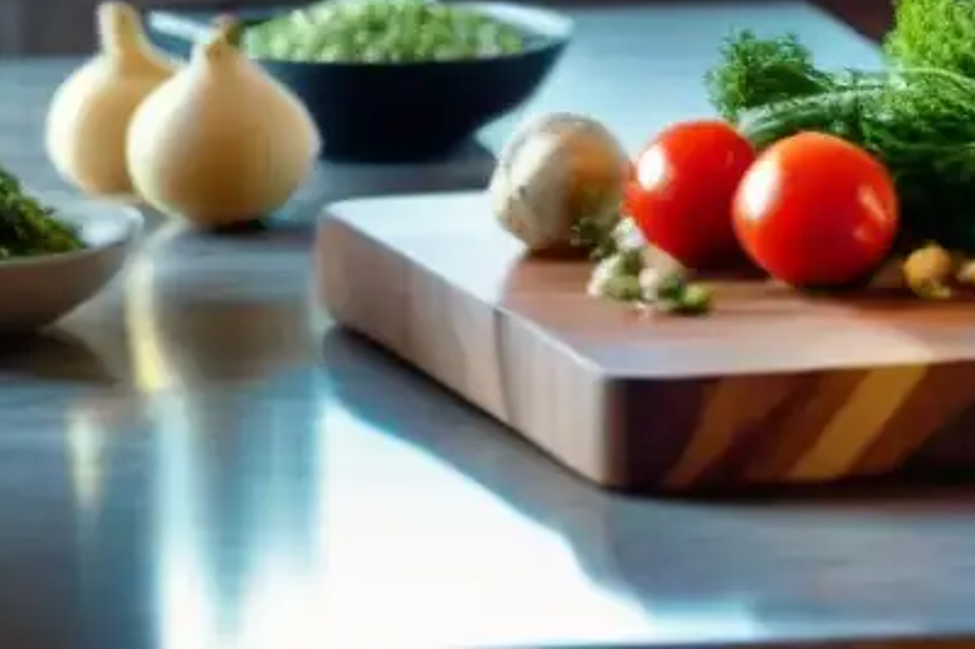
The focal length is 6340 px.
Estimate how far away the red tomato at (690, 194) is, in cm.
270.7
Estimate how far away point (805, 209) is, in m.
2.672
